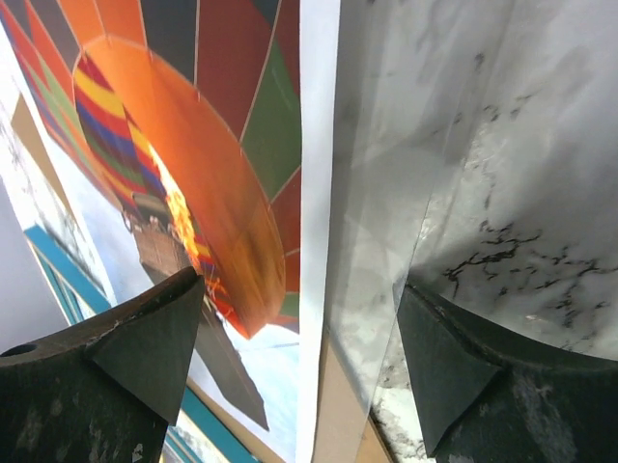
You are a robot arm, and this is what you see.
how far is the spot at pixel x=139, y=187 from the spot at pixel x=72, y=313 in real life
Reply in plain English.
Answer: Somewhere around 57.4 centimeters.
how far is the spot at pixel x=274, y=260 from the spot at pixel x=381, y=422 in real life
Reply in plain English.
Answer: Somewhere around 11.1 centimeters.
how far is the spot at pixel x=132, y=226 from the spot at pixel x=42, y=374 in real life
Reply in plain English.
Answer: Somewhere around 25.3 centimeters.
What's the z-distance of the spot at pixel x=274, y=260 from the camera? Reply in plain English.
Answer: 19.3 centimeters from the camera.
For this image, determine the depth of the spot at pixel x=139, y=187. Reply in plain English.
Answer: The camera is 25.2 centimeters from the spot at pixel x=139, y=187.
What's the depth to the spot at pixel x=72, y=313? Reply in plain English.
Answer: The spot at pixel x=72, y=313 sits about 69.0 centimeters away.
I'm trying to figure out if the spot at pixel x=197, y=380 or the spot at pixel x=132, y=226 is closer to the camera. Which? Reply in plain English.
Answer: It's the spot at pixel x=132, y=226.
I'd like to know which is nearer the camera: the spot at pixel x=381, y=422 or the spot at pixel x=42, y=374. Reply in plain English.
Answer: The spot at pixel x=42, y=374, I think.
